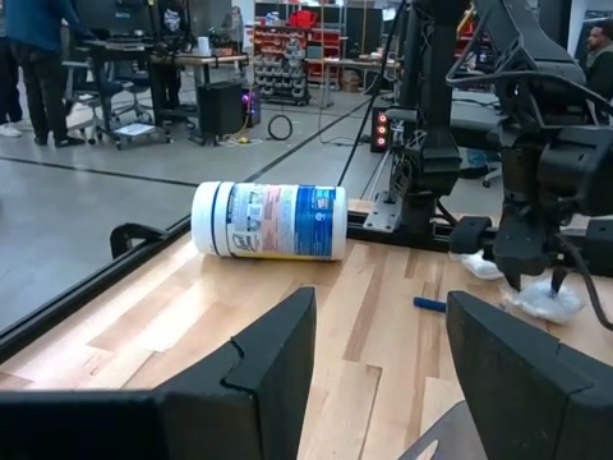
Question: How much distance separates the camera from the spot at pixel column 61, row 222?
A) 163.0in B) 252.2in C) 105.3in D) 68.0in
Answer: C

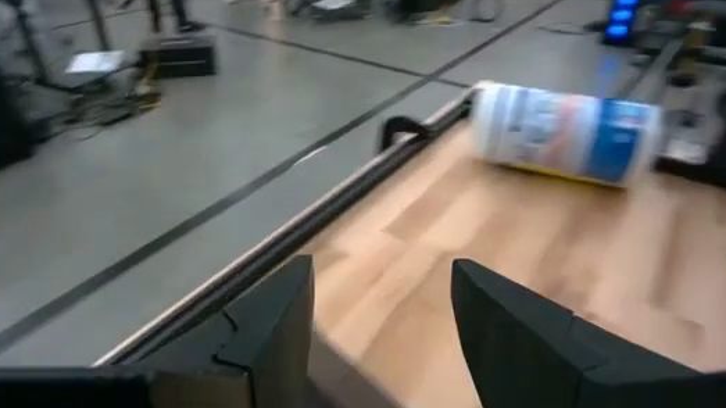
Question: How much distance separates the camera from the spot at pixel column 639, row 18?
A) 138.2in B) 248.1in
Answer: A

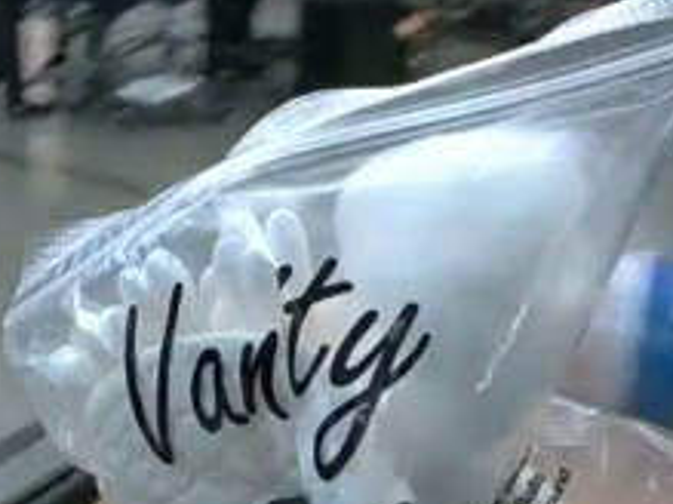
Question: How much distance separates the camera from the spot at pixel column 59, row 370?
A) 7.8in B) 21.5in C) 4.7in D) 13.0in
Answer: C

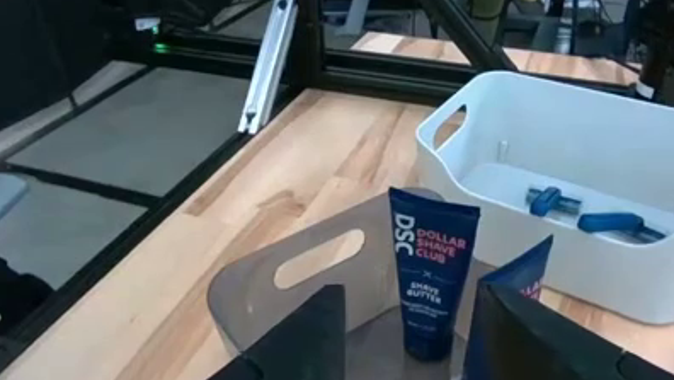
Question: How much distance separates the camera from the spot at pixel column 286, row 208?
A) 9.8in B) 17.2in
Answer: B

